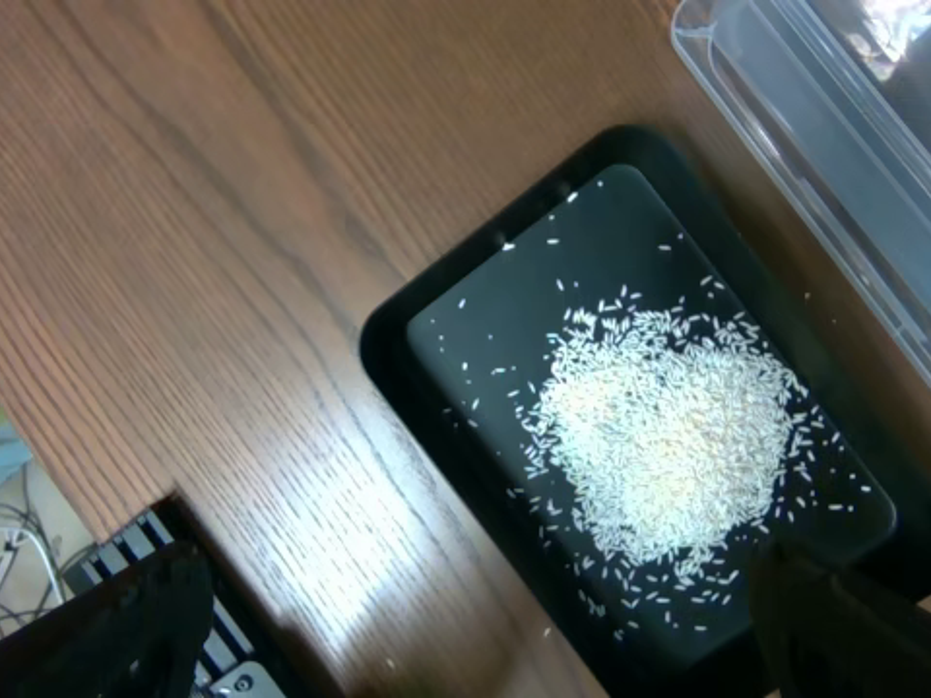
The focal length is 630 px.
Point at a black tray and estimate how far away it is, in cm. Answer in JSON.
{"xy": [617, 223], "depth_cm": 34.2}
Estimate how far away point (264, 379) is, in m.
0.373
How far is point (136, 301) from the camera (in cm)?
38.1
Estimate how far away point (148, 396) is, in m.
0.384
